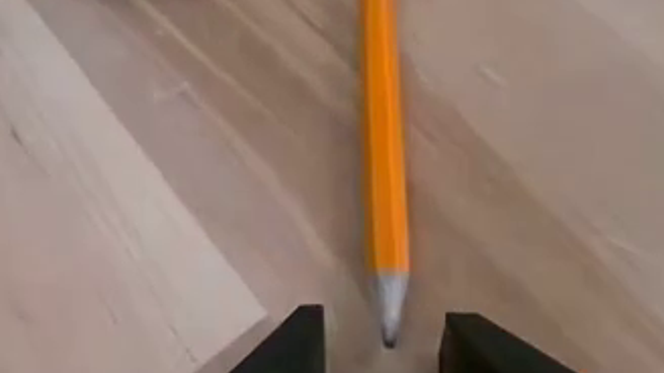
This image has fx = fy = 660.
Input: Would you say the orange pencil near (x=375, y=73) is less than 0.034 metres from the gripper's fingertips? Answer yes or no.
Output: no
